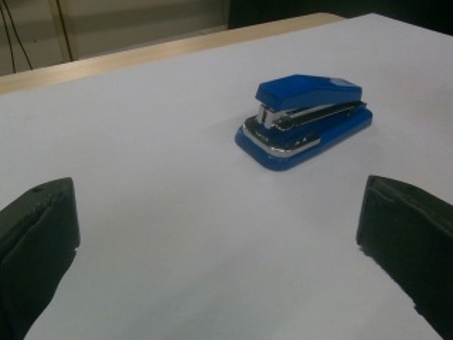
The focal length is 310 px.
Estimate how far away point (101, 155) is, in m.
0.253
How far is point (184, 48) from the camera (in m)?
0.476
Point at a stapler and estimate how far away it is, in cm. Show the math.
Position in the image: (313, 112)
Endpoints: (238, 144), (356, 85)
Apparent size = √((356 - 238)² + (144 - 85)²) = 132 px
Actual size ≈ 11.6 cm
Depth = focal length × actual size / apparent size = 310 × 11.6 / 132 = 27.2 cm
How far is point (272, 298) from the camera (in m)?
0.167
